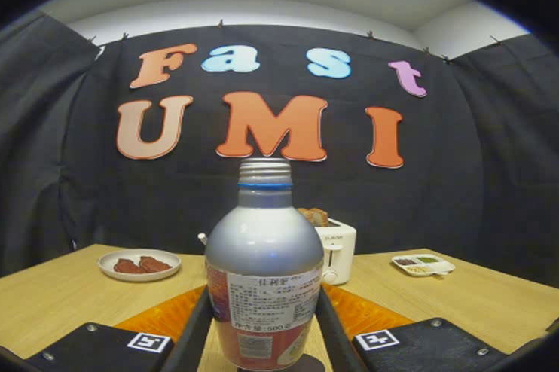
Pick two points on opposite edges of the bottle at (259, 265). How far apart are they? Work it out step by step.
True size ≈ 5.8 cm
Endpoints: (206, 265), (322, 265)
Apparent size = 322 - 206 = 116 px
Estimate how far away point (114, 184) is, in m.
0.892
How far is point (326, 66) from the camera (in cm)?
77.9
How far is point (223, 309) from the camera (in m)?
0.119
